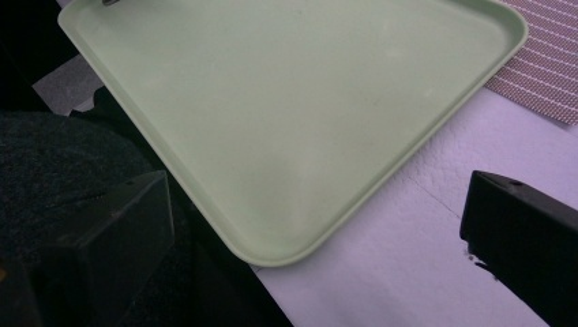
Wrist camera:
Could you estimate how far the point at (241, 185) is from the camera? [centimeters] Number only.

19.8

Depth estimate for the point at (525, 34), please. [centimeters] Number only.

20.9

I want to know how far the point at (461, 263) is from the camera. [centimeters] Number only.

15.8

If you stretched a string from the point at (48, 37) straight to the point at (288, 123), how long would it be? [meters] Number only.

1.491

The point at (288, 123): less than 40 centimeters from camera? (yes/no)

Yes.

